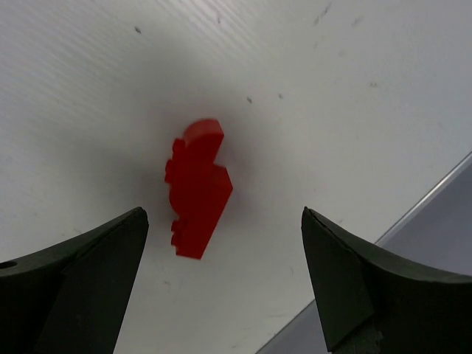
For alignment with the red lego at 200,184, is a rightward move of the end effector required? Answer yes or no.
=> no
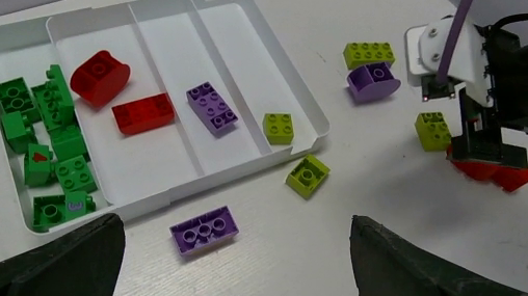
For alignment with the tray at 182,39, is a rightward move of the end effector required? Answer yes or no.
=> no
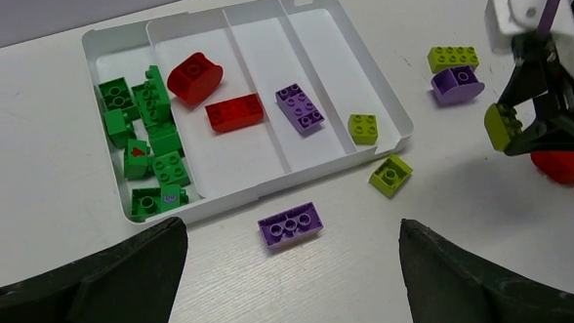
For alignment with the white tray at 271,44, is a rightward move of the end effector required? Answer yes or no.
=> no
